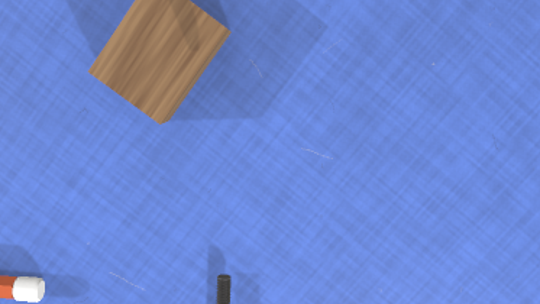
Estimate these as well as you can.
> Report the point-to-point distance between the block seen at (159, 49) and the spot at pixel (378, 141). [centimeters]
around 9.2 centimetres
> Report the point-to-point distance between the spot at pixel (235, 129) and the spot at pixel (89, 62). [centimeters]
around 6.3 centimetres
> Report the point-to-point distance between the spot at pixel (197, 190) and the spot at pixel (77, 71). [centimeters]
around 6.7 centimetres
> Report the point-to-point distance between the spot at pixel (287, 149) and the spot at pixel (274, 297). [centimeters]
around 6.3 centimetres
> is the spot at pixel (287, 149) further away than 60 centimetres from cam
Write 1 for yes and 0 for no.
0
> From the camera, how far is the spot at pixel (274, 297)? [centimeters]
around 24.0 centimetres
> Range to the spot at pixel (235, 129)? [centimeters]
around 23.0 centimetres
